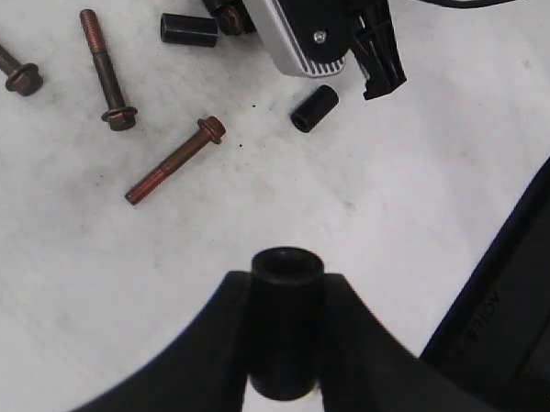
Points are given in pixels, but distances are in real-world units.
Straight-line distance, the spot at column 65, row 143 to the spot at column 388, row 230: 22.9 centimeters.
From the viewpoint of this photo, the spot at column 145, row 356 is 27.5 centimeters away.
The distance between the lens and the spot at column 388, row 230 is 34.4 centimeters.
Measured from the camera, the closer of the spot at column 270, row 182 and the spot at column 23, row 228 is the spot at column 23, row 228.
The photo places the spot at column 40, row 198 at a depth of 25.9 centimeters.
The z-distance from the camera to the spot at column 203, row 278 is 29.0 centimeters.
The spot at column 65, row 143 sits 26.5 centimeters from the camera.
